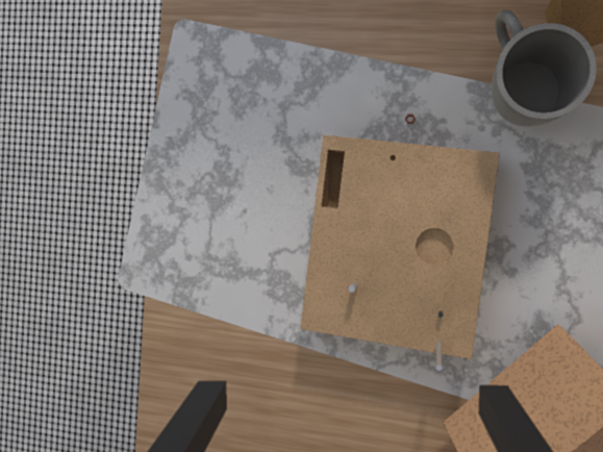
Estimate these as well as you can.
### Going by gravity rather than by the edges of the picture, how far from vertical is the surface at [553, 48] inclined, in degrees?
~3°.

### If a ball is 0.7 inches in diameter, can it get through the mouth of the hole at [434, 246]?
Yes.

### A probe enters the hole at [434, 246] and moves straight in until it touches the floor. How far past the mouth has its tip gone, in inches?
~0.3 inches.

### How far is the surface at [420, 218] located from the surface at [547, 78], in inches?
~7.2 inches.

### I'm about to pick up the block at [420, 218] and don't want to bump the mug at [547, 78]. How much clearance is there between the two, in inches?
~1.2 inches.

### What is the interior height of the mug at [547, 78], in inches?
~3.0 inches.

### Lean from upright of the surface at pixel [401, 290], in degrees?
~90°.

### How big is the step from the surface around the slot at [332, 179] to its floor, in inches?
~1.2 inches.

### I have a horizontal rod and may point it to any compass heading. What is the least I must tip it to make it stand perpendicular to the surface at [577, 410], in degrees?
~31°.

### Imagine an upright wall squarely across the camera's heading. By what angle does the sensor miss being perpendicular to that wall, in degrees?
~16°.

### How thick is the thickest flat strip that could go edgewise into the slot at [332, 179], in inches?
~0.7 inches.

